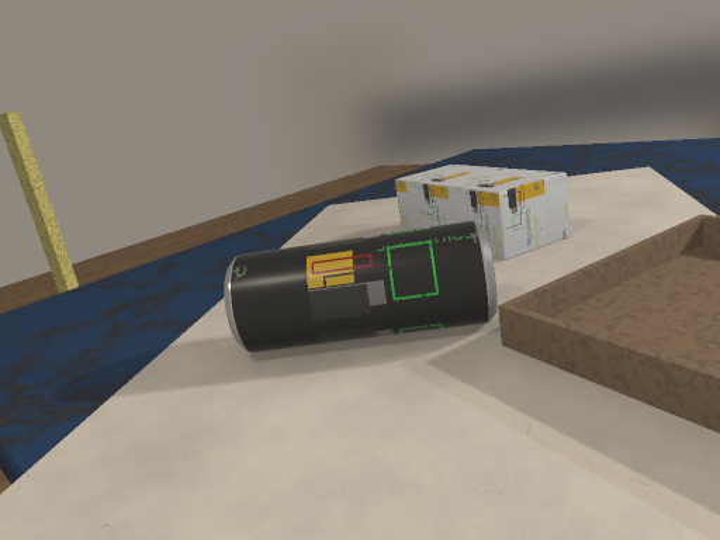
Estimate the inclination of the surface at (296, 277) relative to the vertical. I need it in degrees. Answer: 41
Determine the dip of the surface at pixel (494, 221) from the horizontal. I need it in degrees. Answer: 90
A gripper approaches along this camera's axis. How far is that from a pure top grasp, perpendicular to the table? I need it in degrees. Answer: 72
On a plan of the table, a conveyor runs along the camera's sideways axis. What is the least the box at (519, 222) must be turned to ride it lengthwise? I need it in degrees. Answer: 62
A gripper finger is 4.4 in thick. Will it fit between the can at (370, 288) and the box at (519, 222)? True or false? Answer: False
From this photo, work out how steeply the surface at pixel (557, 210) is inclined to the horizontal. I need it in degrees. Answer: 90
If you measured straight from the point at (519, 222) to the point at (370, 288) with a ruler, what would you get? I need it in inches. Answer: 6.0
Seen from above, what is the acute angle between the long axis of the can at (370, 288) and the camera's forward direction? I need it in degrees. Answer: 83
